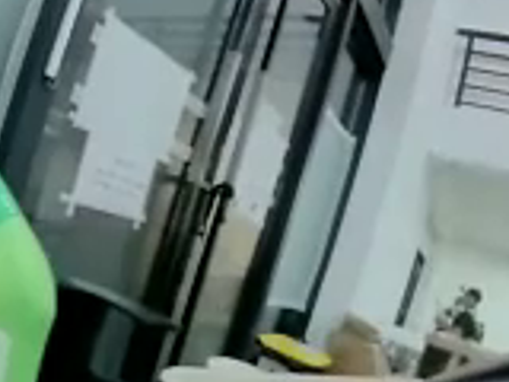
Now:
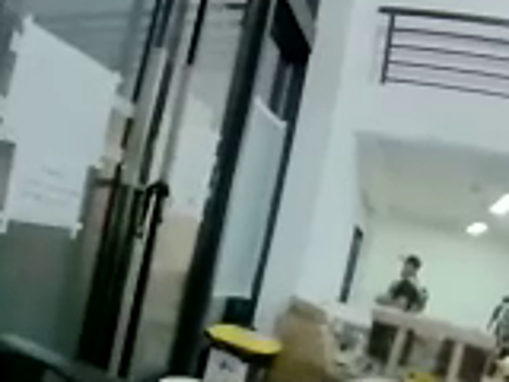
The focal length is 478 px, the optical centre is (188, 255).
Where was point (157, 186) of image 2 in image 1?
[222, 187]
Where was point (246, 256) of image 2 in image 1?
[304, 268]
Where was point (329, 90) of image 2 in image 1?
[400, 109]
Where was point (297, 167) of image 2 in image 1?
[363, 183]
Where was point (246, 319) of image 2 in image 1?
[298, 332]
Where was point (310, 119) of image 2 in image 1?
[379, 136]
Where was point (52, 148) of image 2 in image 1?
[124, 140]
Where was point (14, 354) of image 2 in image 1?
[79, 294]
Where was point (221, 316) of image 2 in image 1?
[273, 326]
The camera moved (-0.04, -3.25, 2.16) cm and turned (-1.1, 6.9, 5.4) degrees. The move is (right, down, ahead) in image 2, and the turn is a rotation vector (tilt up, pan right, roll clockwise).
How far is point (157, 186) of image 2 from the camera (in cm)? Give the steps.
Same point in image 1: (222, 187)
Lens distortion: small
With the camera's turn undone = (222, 187) rotated by (1.1, -6.9, -5.4) degrees = (157, 177)
Shift in y = 177 - 186 = -9 px, too small to triangulate
Depth ≈ 184.2 cm
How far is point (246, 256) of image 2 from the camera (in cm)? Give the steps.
Same point in image 1: (304, 268)
Lens distortion: small
With the camera's turn undone = (304, 268) rotated by (1.1, -6.9, -5.4) degrees = (245, 251)
Shift in y = 251 - 256 = -5 px, too small to triangulate
Depth ≈ 315.2 cm
